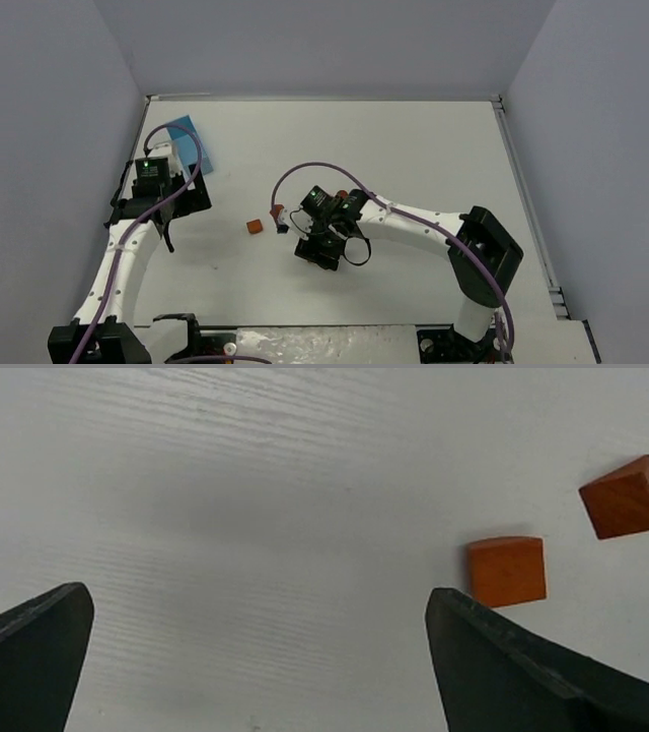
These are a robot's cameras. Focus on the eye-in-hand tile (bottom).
sideways offset of the darker reddish-brown block at 623,496 from fingertips: right by 16.8 centimeters
gripper lateral delta to the orange-red block at 507,570: right by 11.0 centimeters
remaining end effector advance to the darker reddish-brown block at 623,496: 10.9 centimeters
